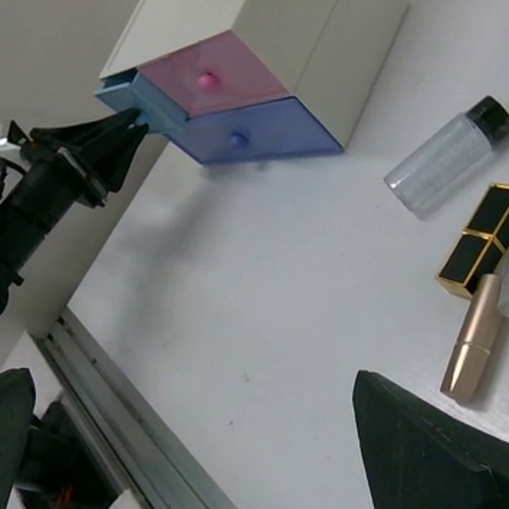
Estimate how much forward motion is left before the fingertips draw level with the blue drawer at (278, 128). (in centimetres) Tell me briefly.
38.9 centimetres from the fingertips.
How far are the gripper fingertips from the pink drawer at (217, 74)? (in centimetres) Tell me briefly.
40.5 centimetres, roughly.
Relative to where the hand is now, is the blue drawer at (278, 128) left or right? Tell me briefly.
Looks like right.
